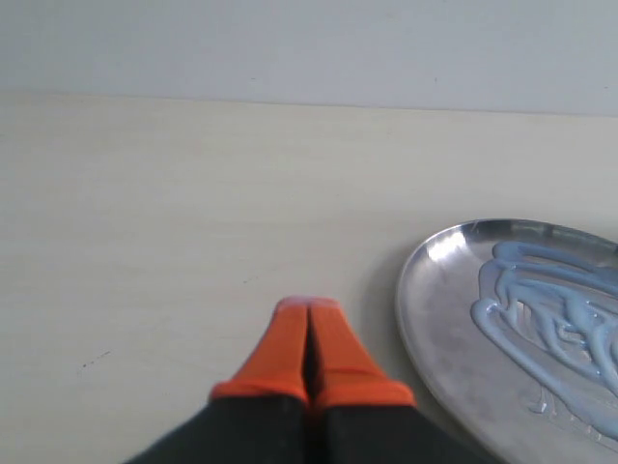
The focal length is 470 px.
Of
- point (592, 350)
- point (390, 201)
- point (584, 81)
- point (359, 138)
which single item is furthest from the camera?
point (584, 81)

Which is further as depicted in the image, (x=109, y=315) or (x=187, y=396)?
(x=109, y=315)

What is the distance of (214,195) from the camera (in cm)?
45.8

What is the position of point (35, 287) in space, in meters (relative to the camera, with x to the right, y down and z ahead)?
(-0.196, 0.055, 0.346)

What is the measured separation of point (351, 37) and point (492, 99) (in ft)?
0.734

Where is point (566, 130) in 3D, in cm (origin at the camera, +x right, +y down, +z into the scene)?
(34.5, -10.6, 64.1)

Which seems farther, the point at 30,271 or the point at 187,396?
the point at 30,271

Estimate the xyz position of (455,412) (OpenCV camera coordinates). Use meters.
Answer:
(0.084, 0.115, 0.274)

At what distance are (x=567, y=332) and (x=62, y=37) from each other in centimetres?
61.5

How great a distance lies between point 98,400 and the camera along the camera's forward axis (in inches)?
10.92

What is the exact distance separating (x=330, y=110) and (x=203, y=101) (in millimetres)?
172

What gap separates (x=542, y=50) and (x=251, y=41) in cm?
38.2

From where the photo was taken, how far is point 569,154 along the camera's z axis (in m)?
0.584

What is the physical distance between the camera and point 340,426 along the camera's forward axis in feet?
0.221

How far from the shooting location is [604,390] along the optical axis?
0.996ft

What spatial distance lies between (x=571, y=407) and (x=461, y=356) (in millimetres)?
68

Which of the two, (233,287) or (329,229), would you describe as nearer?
(233,287)

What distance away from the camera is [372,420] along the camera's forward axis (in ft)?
0.227

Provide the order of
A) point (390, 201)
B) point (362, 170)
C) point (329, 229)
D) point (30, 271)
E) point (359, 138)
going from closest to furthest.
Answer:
point (30, 271) → point (329, 229) → point (390, 201) → point (362, 170) → point (359, 138)

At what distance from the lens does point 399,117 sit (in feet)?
2.106

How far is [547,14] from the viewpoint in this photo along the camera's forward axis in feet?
1.991

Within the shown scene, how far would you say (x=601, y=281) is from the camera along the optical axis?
0.387m

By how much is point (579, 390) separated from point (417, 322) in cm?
10.6
